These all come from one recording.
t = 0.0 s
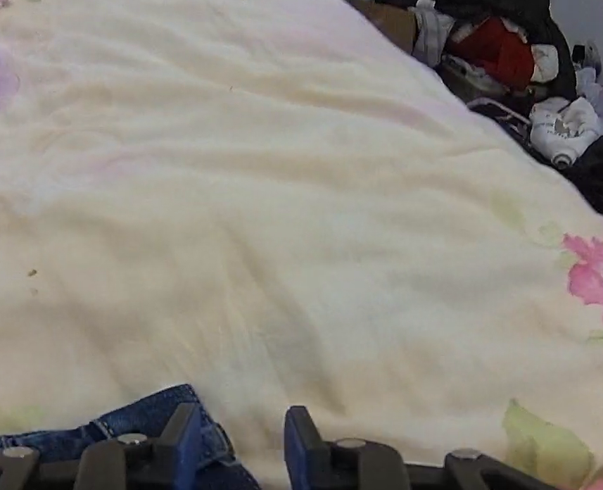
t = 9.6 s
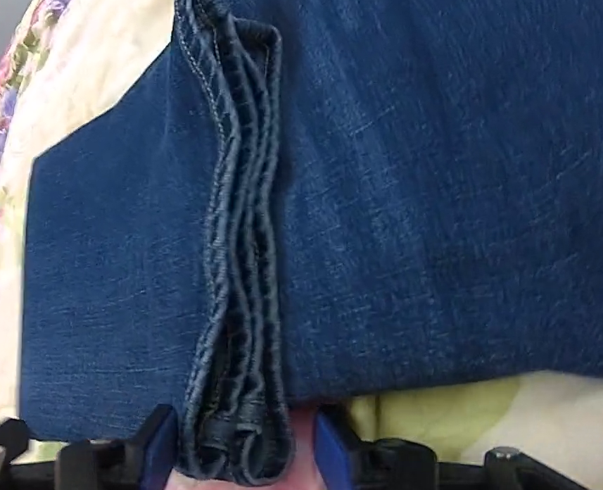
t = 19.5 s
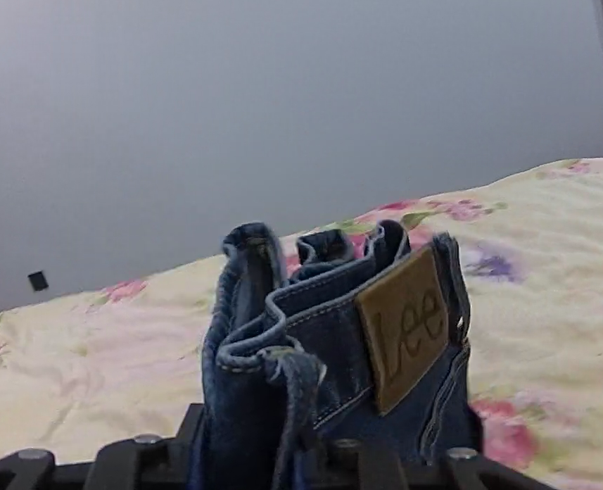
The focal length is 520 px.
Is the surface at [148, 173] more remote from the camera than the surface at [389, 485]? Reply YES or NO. YES
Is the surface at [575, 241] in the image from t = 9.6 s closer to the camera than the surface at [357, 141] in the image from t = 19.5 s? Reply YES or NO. YES
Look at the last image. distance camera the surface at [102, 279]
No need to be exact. 2122 mm
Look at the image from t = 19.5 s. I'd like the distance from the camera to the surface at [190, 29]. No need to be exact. 1761 mm
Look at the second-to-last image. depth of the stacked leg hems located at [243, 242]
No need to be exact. 159 mm
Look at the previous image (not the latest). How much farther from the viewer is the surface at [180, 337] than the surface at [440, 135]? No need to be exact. 37 mm
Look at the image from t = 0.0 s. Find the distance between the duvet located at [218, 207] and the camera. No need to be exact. 243 mm
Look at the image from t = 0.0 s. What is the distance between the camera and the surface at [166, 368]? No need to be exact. 186 mm
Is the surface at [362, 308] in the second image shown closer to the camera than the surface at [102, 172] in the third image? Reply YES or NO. YES
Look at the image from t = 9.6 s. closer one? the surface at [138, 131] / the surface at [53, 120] The surface at [138, 131]
